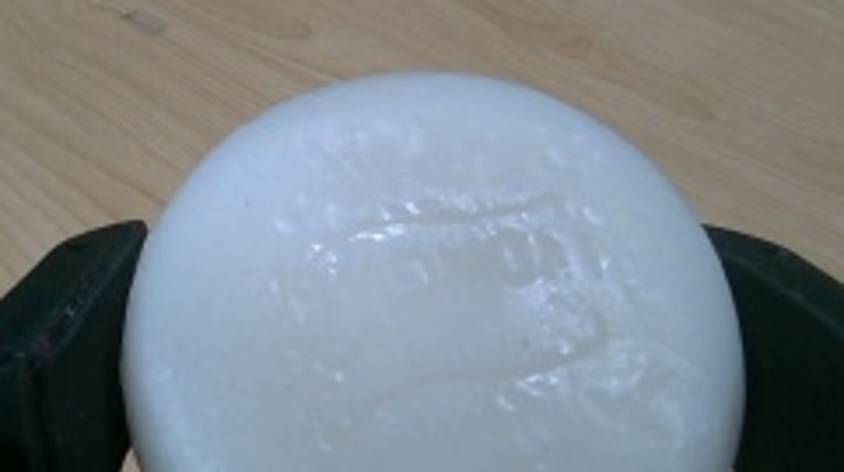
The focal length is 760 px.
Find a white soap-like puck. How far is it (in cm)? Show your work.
Pixel: (436, 347)
Endpoints: (124, 368), (740, 368)
Size in the image = 740 - 124 = 616 px
Real size ≈ 6.2 cm
Distance = focal length × real size / size in the image = 760 × 6.2 / 616 = 7.6 cm
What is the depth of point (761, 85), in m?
0.28
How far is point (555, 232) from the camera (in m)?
0.08
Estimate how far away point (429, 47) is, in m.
0.30
